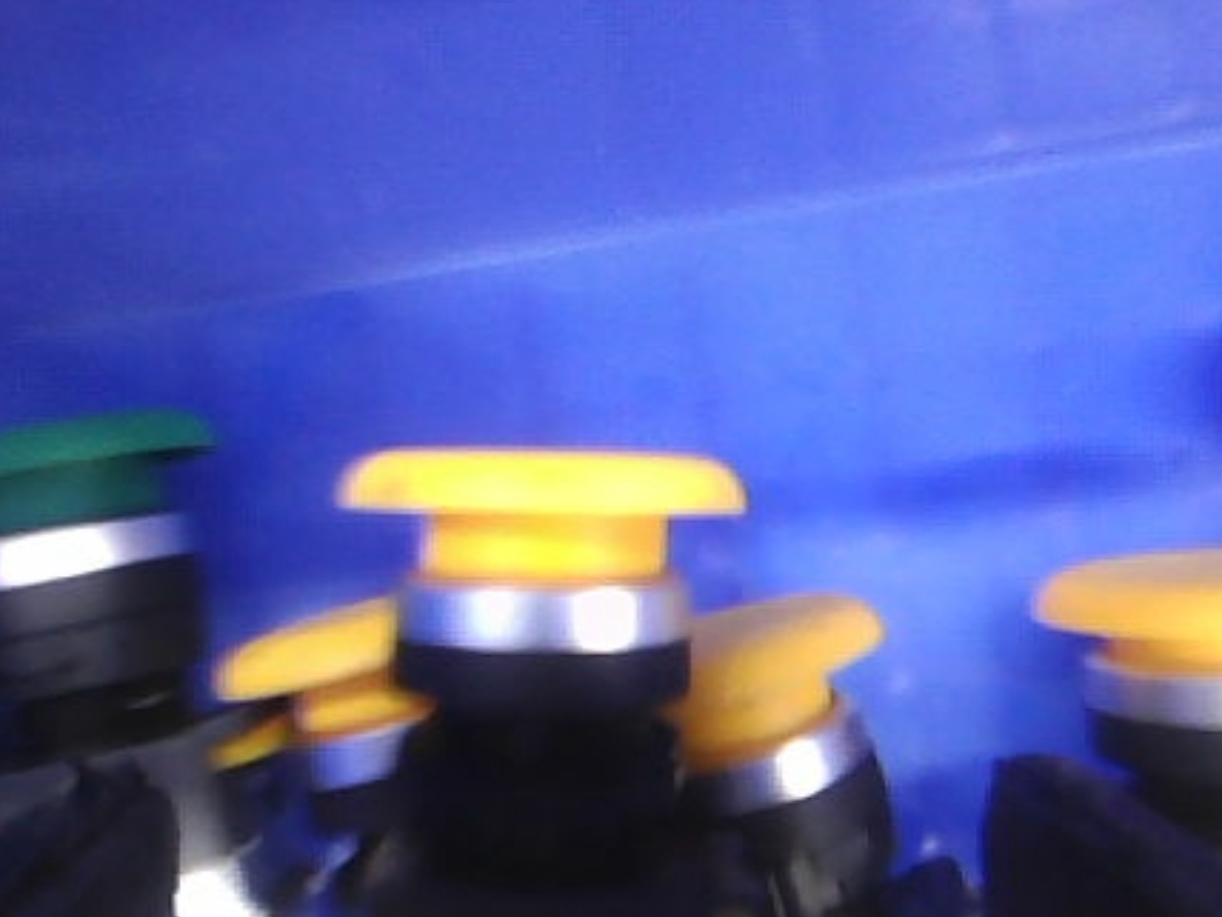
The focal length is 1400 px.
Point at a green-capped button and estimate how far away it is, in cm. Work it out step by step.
Pixel: (75, 469)
Edges: (44, 423), (60, 524)
Span in the image = √((60 − 44)² + (524 − 423)²) = 102 px
True span ≈ 1.1 cm
Depth = focal length × true span ÷ span in the image = 1400 × 1.1 ÷ 102 = 15.1 cm
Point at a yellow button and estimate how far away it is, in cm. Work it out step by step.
Pixel: (766, 655)
Edges: (678, 704), (881, 636)
Span in the image = √((881 − 678)² + (704 − 636)²) = 214 px
True span ≈ 2.2 cm
Depth = focal length × true span ÷ span in the image = 1400 × 2.2 ÷ 214 = 14.4 cm
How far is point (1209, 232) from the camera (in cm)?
17.3
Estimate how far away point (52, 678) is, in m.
0.154
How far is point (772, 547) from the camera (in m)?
0.178
